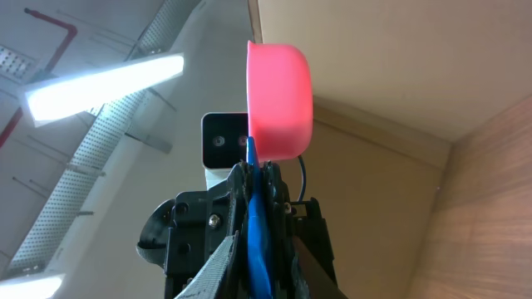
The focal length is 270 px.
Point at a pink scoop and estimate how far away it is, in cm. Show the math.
Pixel: (279, 85)
Endpoints: (279, 45), (279, 159)
Size in pixels = 159 − 45 = 114 px
Actual size ≈ 6.5 cm
Depth = focal length × actual size / size in pixels = 270 × 6.5 / 114 = 15.4 cm
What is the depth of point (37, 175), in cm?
189.4
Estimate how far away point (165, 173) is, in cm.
229.2
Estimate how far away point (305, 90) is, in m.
0.149
